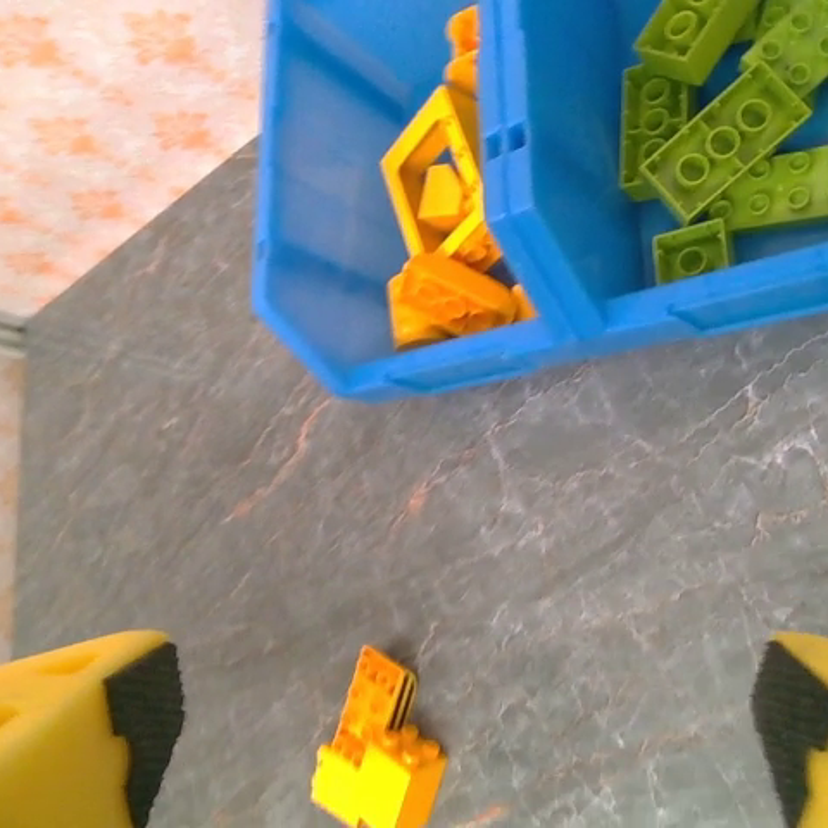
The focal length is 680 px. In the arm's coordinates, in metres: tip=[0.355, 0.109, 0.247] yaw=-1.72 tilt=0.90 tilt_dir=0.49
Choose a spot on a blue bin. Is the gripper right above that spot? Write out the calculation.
Blue bin: pixel (352, 64)
Spot straight below the gripper: (807, 595)
Error right in the image ≈ -0.210 m
Error up in the image ≈ 0.313 m
Image right, in the arm's axes = (cos(yaw), sin(yaw)) = (cos(-1.72), sin(-1.72)) = (-0.149, -0.989)
Image up, in the arm's axes = (-sin(yaw), cos(yaw)) = (0.989, -0.149)
Move = error right × image right + error up × image up = -0.210 × (-0.149, -0.989) + 0.313 × (0.989, -0.149) = (0.341, 0.161) m
Goal = tip + move = (0.355, 0.109) + (0.341, 0.161) = (0.696, 0.270) m
Distance to move = √(0.341² + 0.161²) = 0.377 m
Lined up (within 0.02 m)? 0.377 ≥ 0.02, so no
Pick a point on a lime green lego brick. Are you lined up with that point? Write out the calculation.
Lime green lego brick: pixel (756, 112)
Spot straight below the gripper: (807, 595)
Error right in the image ≈ 0.008 m, after correcting for the viewing angle (in raw pixels, the point is left of the landing spot)
Error up in the image ≈ 0.202 m
Image right, in the arm's axes = (cos(yaw), sin(yaw)) = (cos(-1.72), sin(-1.72)) = (-0.149, -0.989)
Image up, in the arm's axes = (-sin(yaw), cos(yaw)) = (0.989, -0.149)
Move = error right × image right + error up × image up = 0.008 × (-0.149, -0.989) + 0.202 × (0.989, -0.149) = (0.199, -0.038) m
Goal = tip + move = (0.355, 0.109) + (0.199, -0.038) = (0.554, 0.071) m
Distance to move = √(0.199² + (-0.038)²) = 0.203 m
Lined up (within 0.02 m)? 0.203 ≥ 0.02, so no
